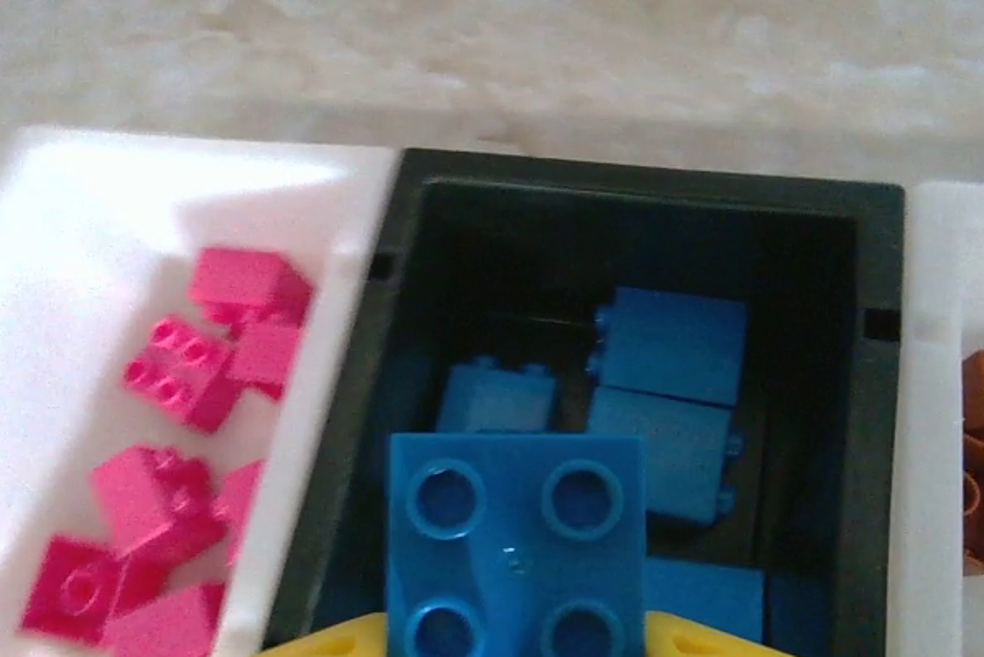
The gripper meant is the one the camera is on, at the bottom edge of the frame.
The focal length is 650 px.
forward reach from the gripper tips to the black bin at (640, 178) ... 92mm.
the long blue brick at (517, 560) depth ... 78mm.
the black bin at (640, 178) horizontal side vs hand ... Right.
tool-frame planar end effector move to the long blue brick at (517, 560) ... Right 0mm, up 21mm.
